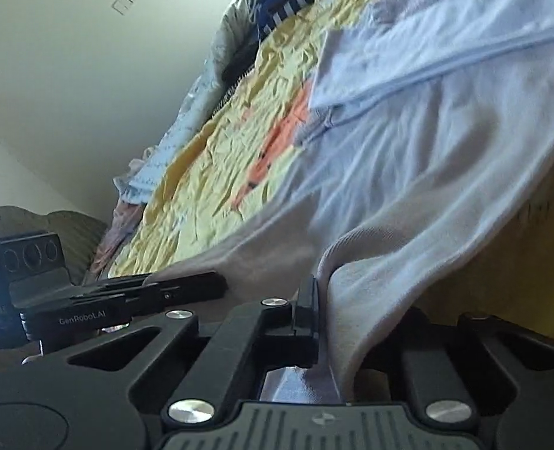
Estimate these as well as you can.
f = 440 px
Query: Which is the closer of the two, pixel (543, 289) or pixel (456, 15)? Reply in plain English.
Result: Pixel (543, 289), by the look of it.
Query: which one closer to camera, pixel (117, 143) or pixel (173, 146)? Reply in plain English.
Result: Pixel (173, 146) is closer.
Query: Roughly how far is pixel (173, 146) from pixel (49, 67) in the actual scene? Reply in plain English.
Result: Straight line: 1.4 meters.
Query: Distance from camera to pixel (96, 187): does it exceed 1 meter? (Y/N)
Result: Y
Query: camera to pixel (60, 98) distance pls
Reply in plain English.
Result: 2.2 meters from the camera.
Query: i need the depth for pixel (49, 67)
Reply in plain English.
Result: I'd say 2.1 meters.
